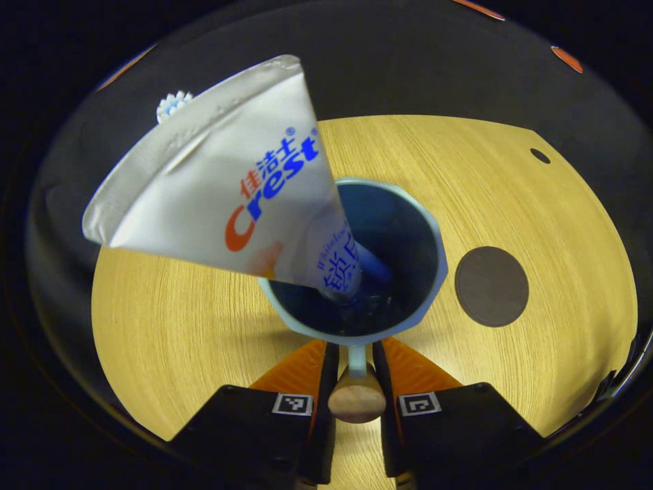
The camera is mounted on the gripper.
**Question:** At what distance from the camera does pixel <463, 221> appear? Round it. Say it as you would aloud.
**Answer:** twenty-six centimetres

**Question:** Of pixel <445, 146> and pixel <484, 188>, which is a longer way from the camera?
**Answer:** pixel <445, 146>

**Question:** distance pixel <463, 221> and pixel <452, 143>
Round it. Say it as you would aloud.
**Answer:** twenty centimetres

